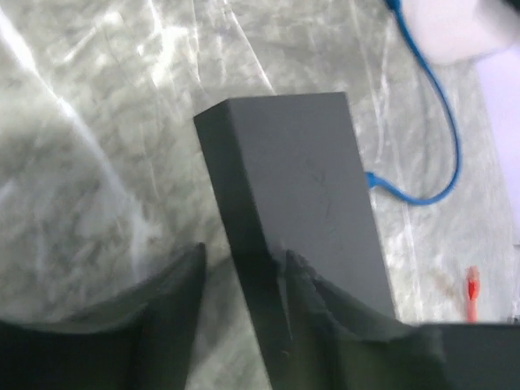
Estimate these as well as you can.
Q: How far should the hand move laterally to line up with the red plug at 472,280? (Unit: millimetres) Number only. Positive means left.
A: -254
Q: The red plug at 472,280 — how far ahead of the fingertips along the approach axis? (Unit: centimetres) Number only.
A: 11.4
